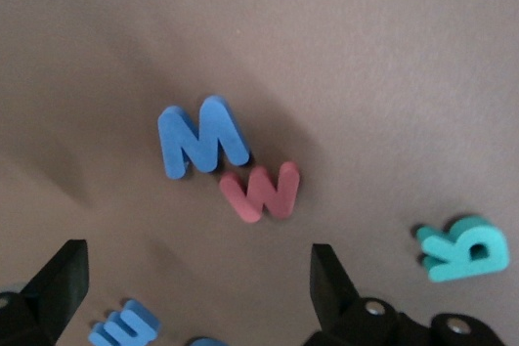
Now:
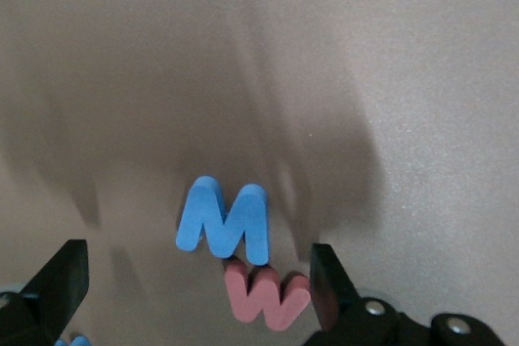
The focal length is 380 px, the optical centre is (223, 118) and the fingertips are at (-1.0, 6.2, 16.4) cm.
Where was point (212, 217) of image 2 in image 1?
[186, 138]
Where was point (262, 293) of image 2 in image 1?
[257, 189]
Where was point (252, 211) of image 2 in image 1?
[217, 117]
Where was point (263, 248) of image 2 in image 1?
[240, 147]
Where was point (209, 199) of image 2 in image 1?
[177, 123]
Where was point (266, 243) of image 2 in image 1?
[241, 142]
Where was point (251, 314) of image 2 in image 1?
[256, 212]
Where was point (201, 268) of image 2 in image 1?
[200, 191]
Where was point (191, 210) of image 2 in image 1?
[166, 140]
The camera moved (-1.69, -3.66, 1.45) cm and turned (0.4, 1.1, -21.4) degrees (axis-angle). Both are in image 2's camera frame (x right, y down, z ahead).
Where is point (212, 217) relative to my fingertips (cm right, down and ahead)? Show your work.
Match in image 1: (186, 138)
Lens distortion: small
Corrected for the turn = (186, 138) rotated by (-0.4, -1.1, 21.4) degrees = (174, 124)
Disparity in y = 124 − 217 = -93 px
Pixels from centre = 124 − 118 = 6 px
Depth = (focal length × move down − pixels from centre × move ahead) / disparity = (380 × (-3.66) − 6 × 1.45) / (-93) = (-1390.8 − 8.7) / (-93) = -1399.5 / (-93) = 15.0 cm
Right of the camera = (x − centre x) × depth / focal length = (212 − 223) × 15.0 / 380 = -0.4 cm
Down from the camera = (y − centre y) × depth / focal length = (217 − 118) × 15.0 / 380 = 3.9 cm
Offset = (right, down, depth) − fingertips = (-0.4, 3.9, 15.0) − (-1.0, 6.2, 16.4) = (0.6, -2.3, -1.4) cm
Between the fingers? no
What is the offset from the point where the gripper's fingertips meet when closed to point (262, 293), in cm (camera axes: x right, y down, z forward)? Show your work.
Match in image 1: (257, 189)
Lens distortion: small
Corrected for the turn = (257, 189) rotated by (-0.4, -1.1, 21.4) degrees = (221, 198)
Disparity in y = 198 − 293 = -95 px
Pixels from centre = 198 − 118 = 80 px
Depth = (focal length × move down − pixels from centre × move ahead) / disparity = (380 × (-3.66) − 80 × 1.45) / (-95) = (-1390.8 − 116) / (-95) = -1506.8 / (-95) = 15.9 cm
Right of the camera = (x − centre x) × depth / focal length = (262 − 223) × 15.9 / 380 = 1.6 cm
Down from the camera = (y − centre y) × depth / focal length = (293 − 118) × 15.9 / 380 = 7.3 cm
Offset = (right, down, depth) − fingertips = (1.6, 7.3, 15.9) − (-1.0, 6.2, 16.4) = (2.6, 1.1, -0.5) cm
Between the fingers? maybe
